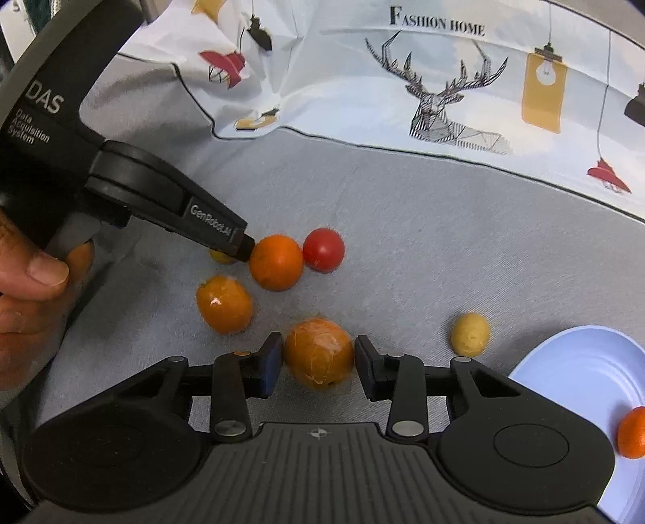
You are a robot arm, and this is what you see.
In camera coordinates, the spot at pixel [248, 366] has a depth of 3.9 inches.
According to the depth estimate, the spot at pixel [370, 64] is 13.5 inches from the camera.
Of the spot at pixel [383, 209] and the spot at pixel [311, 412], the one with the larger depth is the spot at pixel [383, 209].
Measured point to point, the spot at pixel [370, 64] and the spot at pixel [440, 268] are 12.4 inches apart.
